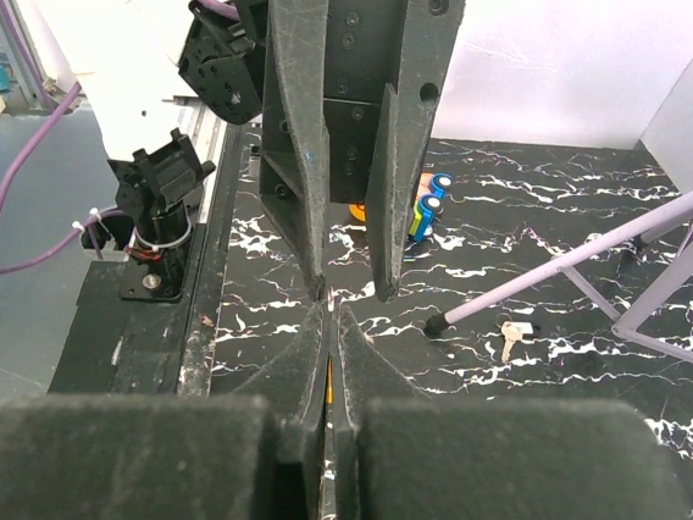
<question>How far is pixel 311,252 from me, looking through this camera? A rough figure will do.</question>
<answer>Estimated at 16 centimeters.</answer>
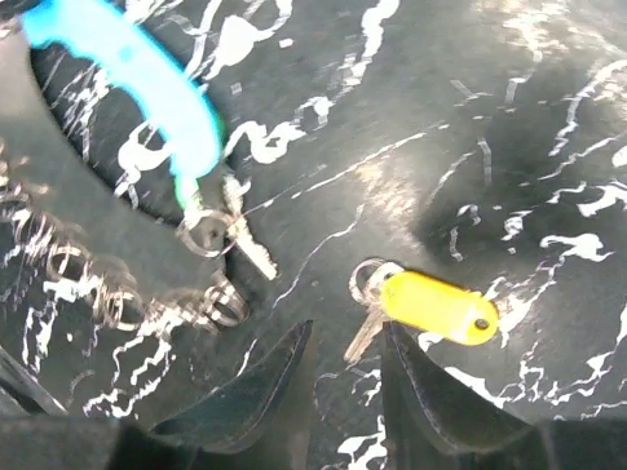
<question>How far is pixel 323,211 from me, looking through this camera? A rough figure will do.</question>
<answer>Estimated at 22 centimeters.</answer>
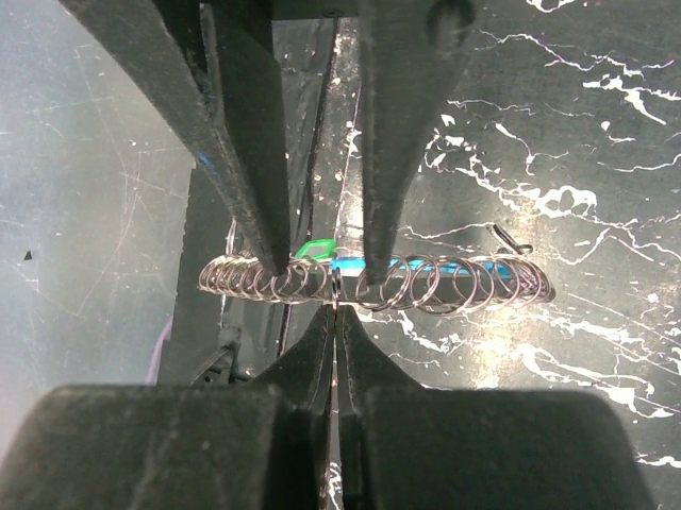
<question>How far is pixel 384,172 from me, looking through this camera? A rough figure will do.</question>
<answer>Estimated at 9 centimeters.</answer>
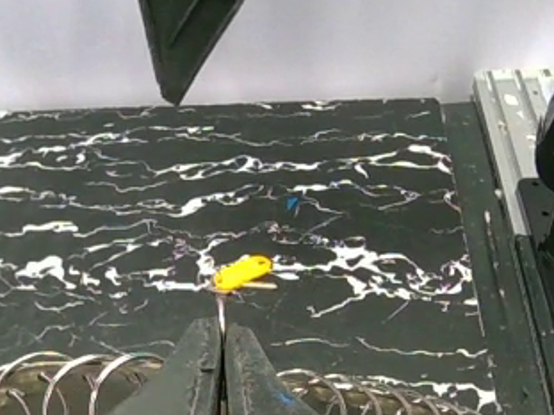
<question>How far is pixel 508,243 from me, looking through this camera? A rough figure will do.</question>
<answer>Estimated at 58 centimeters.</answer>
